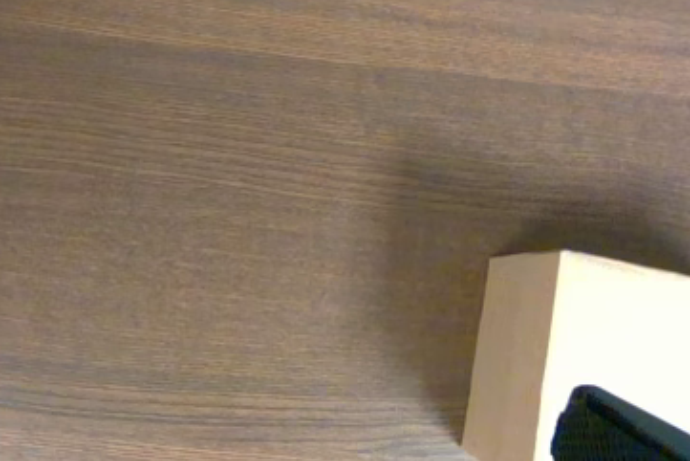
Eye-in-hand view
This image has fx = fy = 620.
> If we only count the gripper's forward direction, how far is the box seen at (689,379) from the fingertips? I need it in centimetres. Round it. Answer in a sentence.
Ignoring sideways offset, the box seen at (689,379) is ahead of the fingertips along the approach axis by 19 cm.
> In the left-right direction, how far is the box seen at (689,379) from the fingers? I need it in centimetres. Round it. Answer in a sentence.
Relative to the jaws, the side-to-side position of the box seen at (689,379) is 23 cm right.
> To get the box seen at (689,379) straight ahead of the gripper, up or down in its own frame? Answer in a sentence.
In the tool frame, pointing straight at the box seen at (689,379) requires the gripper to move down.
